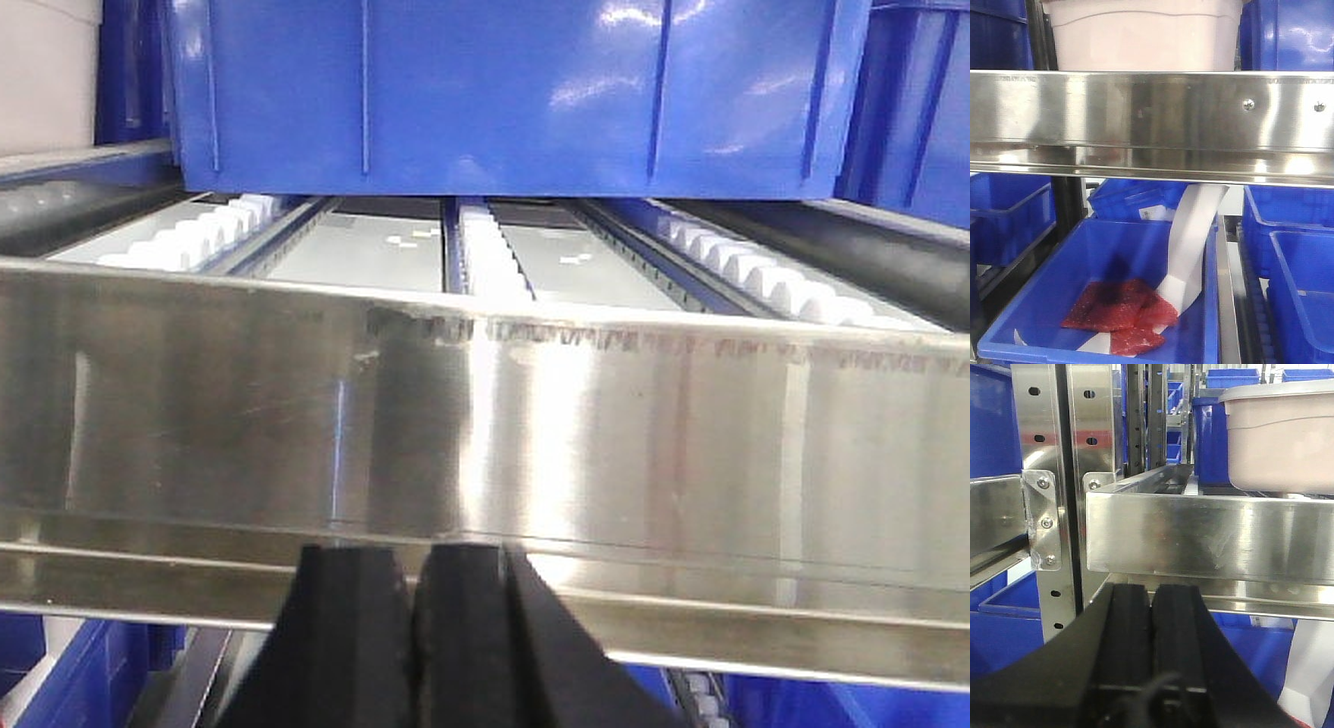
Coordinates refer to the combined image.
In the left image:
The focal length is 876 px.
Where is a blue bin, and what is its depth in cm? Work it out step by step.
Position in the image: (509, 75)
Edge pixels: (173, 85), (857, 85)
Size in the image = 857 - 173 = 684 px
Physical size ≈ 43.1 cm
Depth = focal length × physical size / size in the image = 876 × 43.1 / 684 = 55.2 cm
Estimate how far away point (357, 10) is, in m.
0.542
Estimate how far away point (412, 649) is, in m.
0.092
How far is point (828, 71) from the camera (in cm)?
53.4
